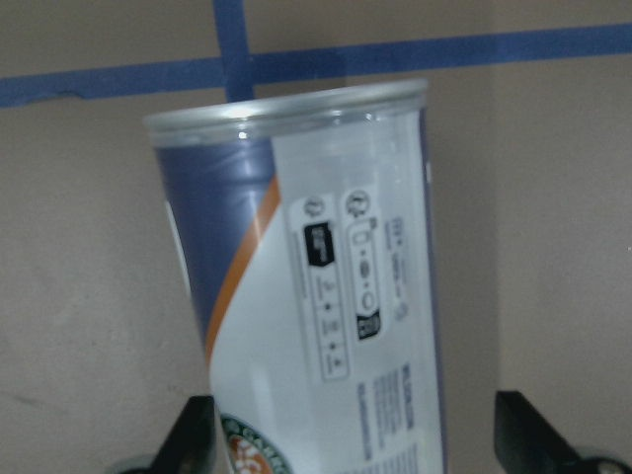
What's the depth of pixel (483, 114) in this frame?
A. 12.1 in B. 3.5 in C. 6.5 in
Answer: C
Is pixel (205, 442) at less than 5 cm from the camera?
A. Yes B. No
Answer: B
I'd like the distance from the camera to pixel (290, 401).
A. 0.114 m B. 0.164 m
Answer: A
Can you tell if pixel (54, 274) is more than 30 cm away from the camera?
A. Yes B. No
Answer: B
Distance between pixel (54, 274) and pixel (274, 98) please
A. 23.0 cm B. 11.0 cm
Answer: B
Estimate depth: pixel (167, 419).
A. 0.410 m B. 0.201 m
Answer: B
